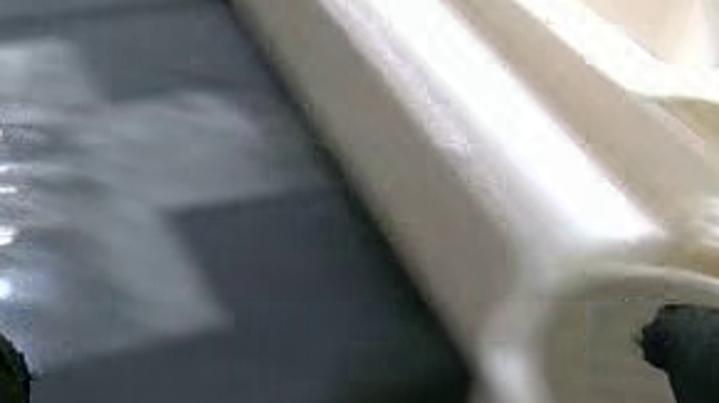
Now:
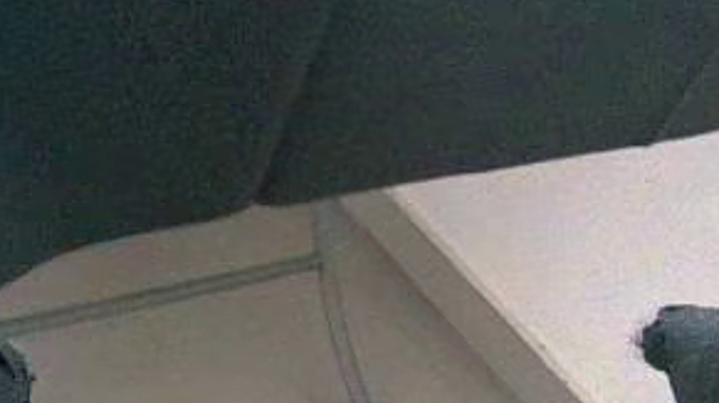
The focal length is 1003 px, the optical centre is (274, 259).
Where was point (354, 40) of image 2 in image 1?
out of view
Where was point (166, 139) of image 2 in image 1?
out of view
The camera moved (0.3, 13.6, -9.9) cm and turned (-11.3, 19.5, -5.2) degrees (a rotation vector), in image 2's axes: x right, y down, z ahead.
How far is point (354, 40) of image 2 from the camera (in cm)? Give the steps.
In image 1: out of view, so can't triangulate
Depth: about 35.1 cm
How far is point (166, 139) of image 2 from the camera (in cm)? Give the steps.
In image 1: out of view, so can't triangulate
Depth: about 33.2 cm
